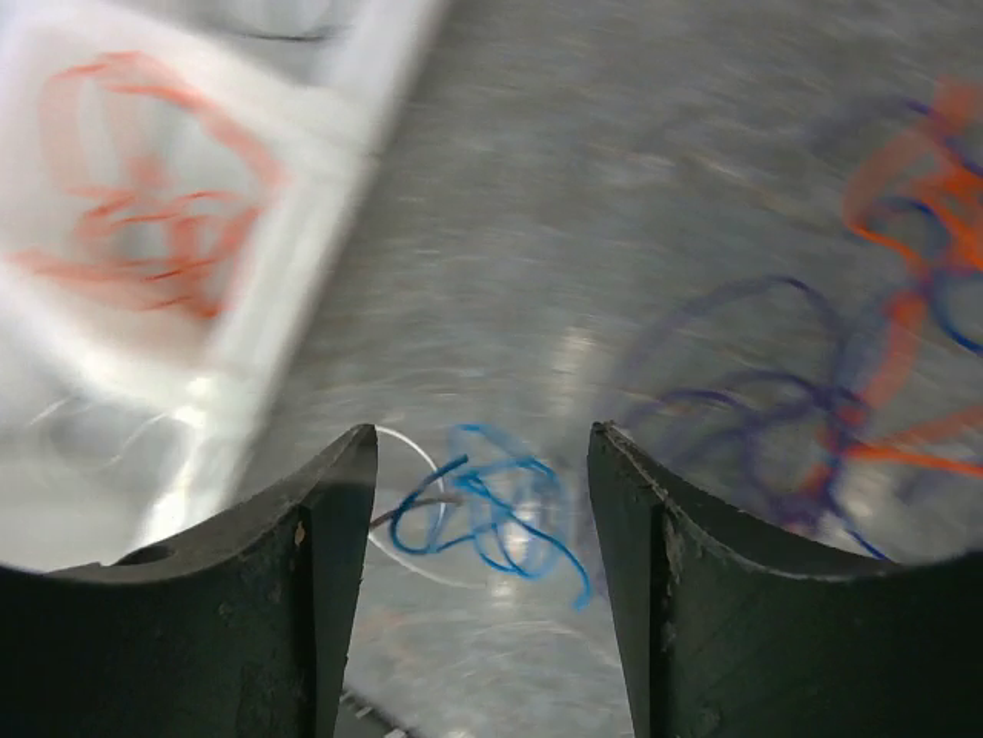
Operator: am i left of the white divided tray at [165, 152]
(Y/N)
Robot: N
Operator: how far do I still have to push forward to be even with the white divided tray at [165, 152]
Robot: About 22.9 centimeters.
